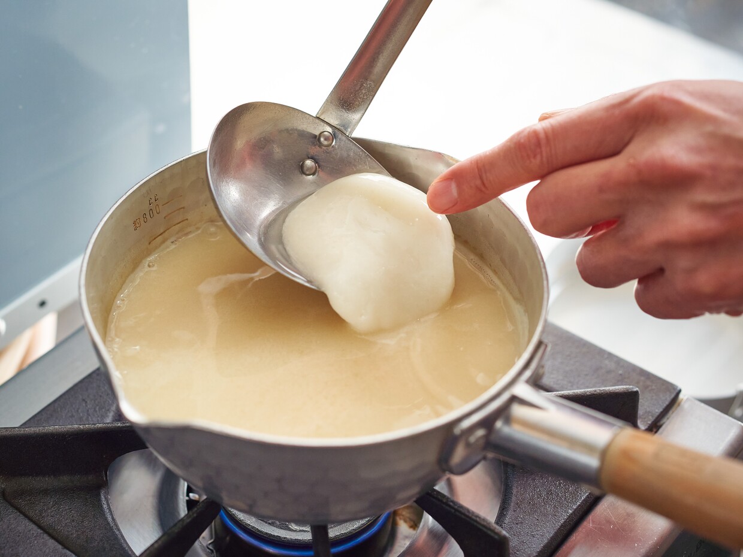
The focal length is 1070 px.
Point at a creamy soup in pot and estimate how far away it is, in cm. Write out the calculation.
Pixel: (296, 347)
Endpoints: (109, 332), (513, 362)
Span in the image = sqrt((513 - 109)**2 + (362 - 332)**2) = 405 px
Actual span ~ 16.8 cm
Depth = focal length * actual span / span in the image = 1070 * 16.8 / 405 = 44.4 cm
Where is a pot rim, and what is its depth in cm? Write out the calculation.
Pixel: (309, 442)
Endpoints: (93, 342), (525, 380)
Span in the image = sqrt((525 - 93)**2 + (380 - 342)**2) = 434 px
Actual span ~ 13.8 cm
Depth = focal length * actual span / span in the image = 1070 * 13.8 / 434 = 34.0 cm
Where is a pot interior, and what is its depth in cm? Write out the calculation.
Pixel: (196, 206)
Endpoints: (96, 232), (530, 236)
Span in the image = sqrt((530 - 96)**2 + (236 - 232)**2) = 434 px
Actual span ~ 19.1 cm
Depth = focal length * actual span / span in the image = 1070 * 19.1 / 434 = 47.1 cm
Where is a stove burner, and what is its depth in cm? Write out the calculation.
Pixel: (293, 528)
Endpoints: (229, 517), (371, 522)
Span in the image = sqrt((371 - 229)**2 + (522 - 517)**2) = 142 px
Actual span ~ 5.7 cm
Depth = focal length * actual span / span in the image = 1070 * 5.7 / 142 = 43.0 cm
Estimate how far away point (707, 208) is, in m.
0.412
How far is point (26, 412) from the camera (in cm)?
47.1
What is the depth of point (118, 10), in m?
0.515
